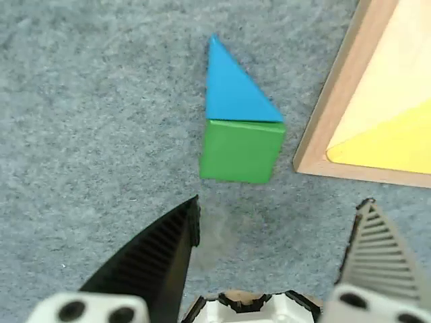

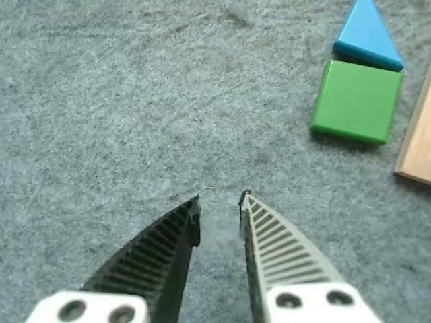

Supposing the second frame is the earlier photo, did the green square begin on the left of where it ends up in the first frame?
no
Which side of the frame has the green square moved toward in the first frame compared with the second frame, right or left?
left
